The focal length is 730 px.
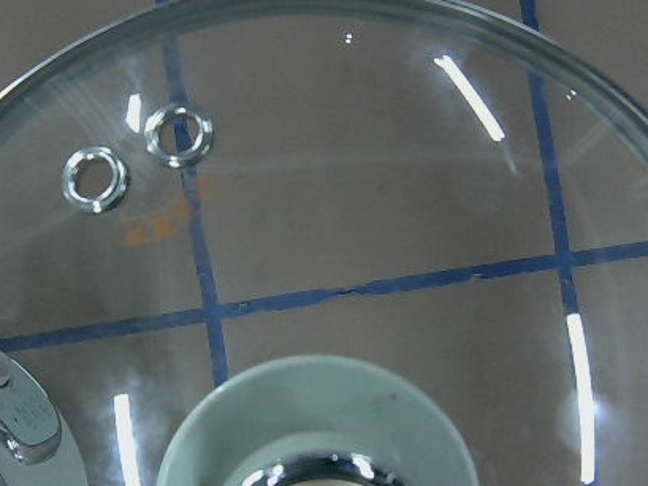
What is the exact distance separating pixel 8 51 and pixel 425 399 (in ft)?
1.354

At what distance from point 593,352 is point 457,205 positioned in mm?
132

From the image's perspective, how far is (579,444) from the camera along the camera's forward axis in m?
0.494

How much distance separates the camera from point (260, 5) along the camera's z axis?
0.197m

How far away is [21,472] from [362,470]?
0.269 m

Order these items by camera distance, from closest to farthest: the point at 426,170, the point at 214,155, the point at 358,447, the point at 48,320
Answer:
the point at 358,447
the point at 48,320
the point at 214,155
the point at 426,170

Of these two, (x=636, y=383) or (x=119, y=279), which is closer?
(x=119, y=279)

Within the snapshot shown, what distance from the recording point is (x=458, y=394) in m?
0.488

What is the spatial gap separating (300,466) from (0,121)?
0.419 ft

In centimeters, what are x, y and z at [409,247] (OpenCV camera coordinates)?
(5.6, 0.3, 48.8)

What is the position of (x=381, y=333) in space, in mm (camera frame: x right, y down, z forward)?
(37, 60, 485)

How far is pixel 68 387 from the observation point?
1.357 feet

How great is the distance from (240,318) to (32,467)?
16.7cm

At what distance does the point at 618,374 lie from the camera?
1.622 feet

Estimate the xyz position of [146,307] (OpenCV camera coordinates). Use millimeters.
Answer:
(-114, 42, 463)

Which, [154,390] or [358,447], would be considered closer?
[358,447]

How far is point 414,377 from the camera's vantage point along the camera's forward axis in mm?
486

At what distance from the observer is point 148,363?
45.4cm

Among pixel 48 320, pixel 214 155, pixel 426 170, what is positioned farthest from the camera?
pixel 426 170

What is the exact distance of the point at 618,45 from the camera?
1.649 ft

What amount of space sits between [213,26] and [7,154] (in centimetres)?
6.8

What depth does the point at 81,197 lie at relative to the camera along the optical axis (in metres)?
0.255

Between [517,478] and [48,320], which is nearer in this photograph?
[48,320]
